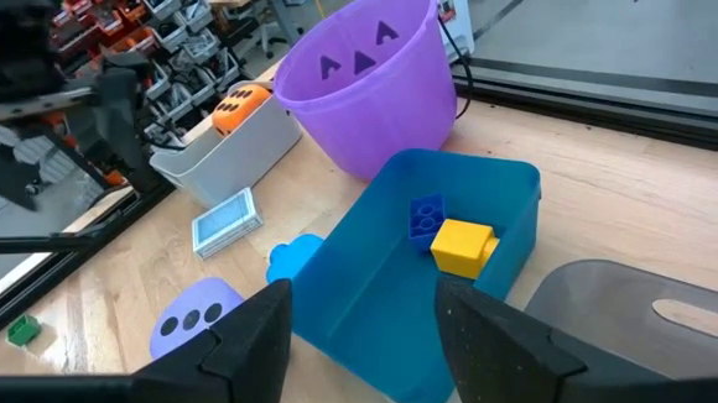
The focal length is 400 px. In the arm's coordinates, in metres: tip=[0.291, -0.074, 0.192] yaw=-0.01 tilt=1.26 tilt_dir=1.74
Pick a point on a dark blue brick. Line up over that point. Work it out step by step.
Dark blue brick: pixel (426, 216)
Where the gripper would land: below the image
Error right in the image: about 0.005 m
Error up in the image: about 0.197 m
Image right, in the arm's axes = (cos(yaw), sin(yaw)) = (cos(-0.01), sin(-0.01)) = (1.000, -0.010)
Image up, in the arm's axes = (-sin(yaw), cos(yaw)) = (0.010, 1.000)
Move = error right * image right + error up * image up = 0.005 * (1.000, -0.010) + 0.197 * (0.010, 1.000) = (0.007, 0.197) m
Goal = tip + move = (0.291, -0.074) + (0.007, 0.197) = (0.298, 0.123) m
Length of the move = sqrt(0.007^2 + 0.197^2) = 0.197 m
Already lined up (within 0.02 m)? 0.197 >= 0.02, so no
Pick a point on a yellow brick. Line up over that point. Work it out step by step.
Yellow brick: pixel (463, 245)
Where the gripper would land: below the image
Error right in the image: about 0.026 m
Error up in the image: about 0.146 m
Image right, in the arm's axes = (cos(yaw), sin(yaw)) = (cos(-0.01), sin(-0.01)) = (1.000, -0.010)
Image up, in the arm's axes = (-sin(yaw), cos(yaw)) = (0.010, 1.000)
Move = error right * image right + error up * image up = 0.026 * (1.000, -0.010) + 0.146 * (0.010, 1.000) = (0.027, 0.146) m
Goal = tip + move = (0.291, -0.074) + (0.027, 0.146) = (0.318, 0.072) m
Length of the move = sqrt(0.027^2 + 0.146^2) = 0.148 m
Already lined up (within 0.02 m)? 0.148 >= 0.02, so no
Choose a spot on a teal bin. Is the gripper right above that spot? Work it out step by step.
Teal bin: pixel (358, 308)
Where the gripper would land: below the image
Error right in the image: about -0.073 m
Error up in the image: about 0.140 m
Image right, in the arm's axes = (cos(yaw), sin(yaw)) = (cos(-0.01), sin(-0.01)) = (1.000, -0.010)
Image up, in the arm's axes = (-sin(yaw), cos(yaw)) = (0.010, 1.000)
Move = error right * image right + error up * image up = -0.073 * (1.000, -0.010) + 0.140 * (0.010, 1.000) = (-0.072, 0.141) m
Goal = tip + move = (0.291, -0.074) + (-0.072, 0.141) = (0.219, 0.067) m
Length of the move = sqrt((-0.072)^2 + 0.141^2) = 0.158 m
Lined up (within 0.02 m)? 0.158 >= 0.02, so no
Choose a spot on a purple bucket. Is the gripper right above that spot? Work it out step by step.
Purple bucket: pixel (378, 85)
Where the gripper would land: below the image
Error right in the image: about 0.009 m
Error up in the image: about 0.256 m
Image right, in the arm's axes = (cos(yaw), sin(yaw)) = (cos(-0.01), sin(-0.01)) = (1.000, -0.010)
Image up, in the arm's axes = (-sin(yaw), cos(yaw)) = (0.010, 1.000)
Move = error right * image right + error up * image up = 0.009 * (1.000, -0.010) + 0.256 * (0.010, 1.000) = (0.012, 0.256) m
Goal = tip + move = (0.291, -0.074) + (0.012, 0.256) = (0.303, 0.182) m
Length of the move = sqrt(0.012^2 + 0.256^2) = 0.256 m
Lined up (within 0.02 m)? 0.256 >= 0.02, so no
